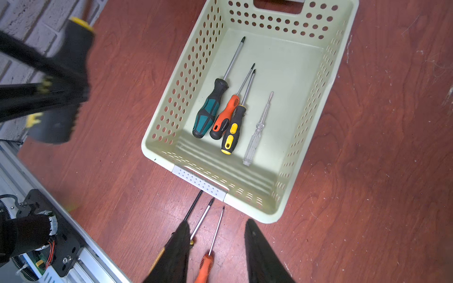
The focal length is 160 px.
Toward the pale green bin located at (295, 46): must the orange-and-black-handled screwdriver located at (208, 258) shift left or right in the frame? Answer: right
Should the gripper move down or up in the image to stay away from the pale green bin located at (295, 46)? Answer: down
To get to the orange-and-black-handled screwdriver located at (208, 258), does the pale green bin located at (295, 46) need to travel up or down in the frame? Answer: down
